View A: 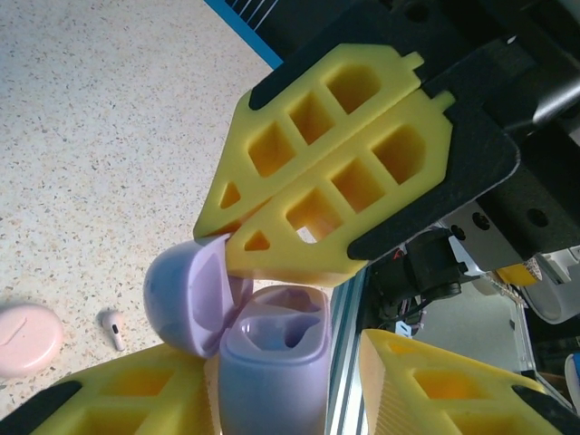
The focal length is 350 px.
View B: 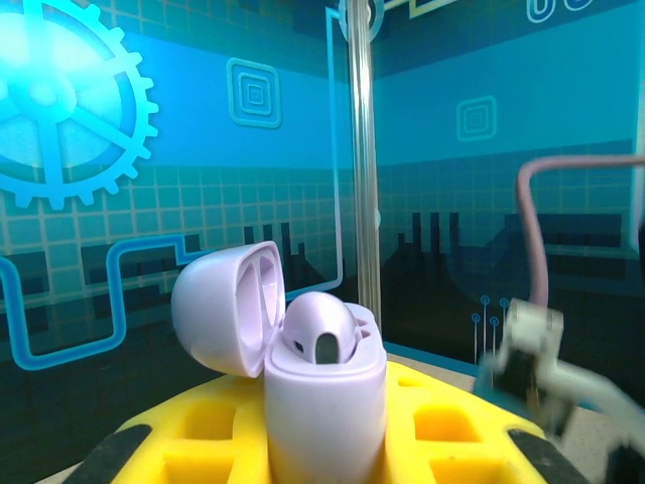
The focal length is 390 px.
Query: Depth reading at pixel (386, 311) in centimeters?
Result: 93.0 cm
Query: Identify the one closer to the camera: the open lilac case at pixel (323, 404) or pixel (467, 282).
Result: The open lilac case at pixel (323, 404)
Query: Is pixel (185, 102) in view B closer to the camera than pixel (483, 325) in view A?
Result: Yes
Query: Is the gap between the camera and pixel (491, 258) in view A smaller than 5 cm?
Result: No
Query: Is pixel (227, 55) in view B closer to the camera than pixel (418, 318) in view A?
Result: No
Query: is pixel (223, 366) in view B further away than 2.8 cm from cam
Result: Yes
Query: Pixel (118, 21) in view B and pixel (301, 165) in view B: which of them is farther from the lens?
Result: Pixel (301, 165) in view B
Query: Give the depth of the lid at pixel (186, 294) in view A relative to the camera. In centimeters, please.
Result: 6.4 cm
